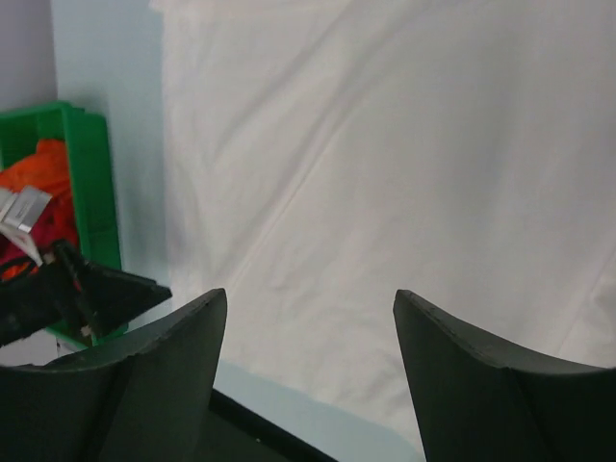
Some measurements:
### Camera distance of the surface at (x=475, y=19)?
about 27.9 centimetres

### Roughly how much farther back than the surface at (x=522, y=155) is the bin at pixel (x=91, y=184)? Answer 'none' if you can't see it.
about 26.9 centimetres

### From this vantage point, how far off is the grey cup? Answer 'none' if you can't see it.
none

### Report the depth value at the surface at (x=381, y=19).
about 31.5 centimetres

